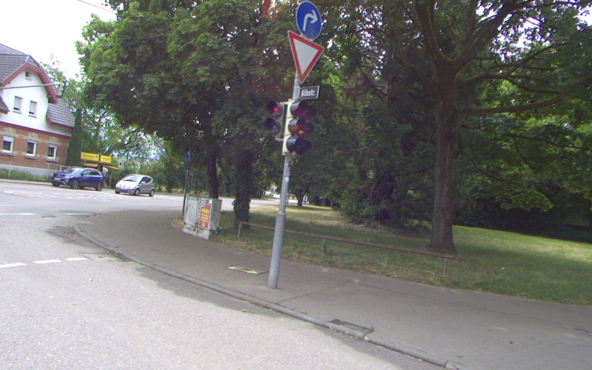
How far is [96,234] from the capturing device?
35.4 ft

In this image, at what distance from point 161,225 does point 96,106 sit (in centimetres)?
401

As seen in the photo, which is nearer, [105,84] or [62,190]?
[105,84]

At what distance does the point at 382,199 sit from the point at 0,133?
27.7m

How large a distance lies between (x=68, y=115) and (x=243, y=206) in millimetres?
31216

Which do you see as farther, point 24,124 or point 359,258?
point 24,124

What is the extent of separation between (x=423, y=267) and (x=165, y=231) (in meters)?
7.17

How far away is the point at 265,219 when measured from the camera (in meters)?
20.6

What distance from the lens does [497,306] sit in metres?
7.49

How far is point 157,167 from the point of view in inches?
2097

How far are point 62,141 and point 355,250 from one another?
1324 inches

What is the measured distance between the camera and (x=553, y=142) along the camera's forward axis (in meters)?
15.5

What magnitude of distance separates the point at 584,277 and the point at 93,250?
12713 millimetres

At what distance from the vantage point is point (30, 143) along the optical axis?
34337 millimetres

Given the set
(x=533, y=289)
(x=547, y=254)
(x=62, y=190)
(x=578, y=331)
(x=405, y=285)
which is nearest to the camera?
(x=578, y=331)

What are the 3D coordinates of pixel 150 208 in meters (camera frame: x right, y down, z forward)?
(-7.70, 1.20, 22.57)

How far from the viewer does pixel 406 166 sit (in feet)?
58.9

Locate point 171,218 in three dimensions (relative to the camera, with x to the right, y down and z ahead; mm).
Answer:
(-4838, 1284, 16577)

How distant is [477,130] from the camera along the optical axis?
43.6ft

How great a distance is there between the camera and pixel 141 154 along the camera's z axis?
170 ft

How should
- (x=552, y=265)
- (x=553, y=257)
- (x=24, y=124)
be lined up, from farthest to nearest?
(x=24, y=124)
(x=553, y=257)
(x=552, y=265)

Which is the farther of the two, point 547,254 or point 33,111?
point 33,111

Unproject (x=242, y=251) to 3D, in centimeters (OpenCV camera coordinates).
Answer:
(-132, 160, 1055)
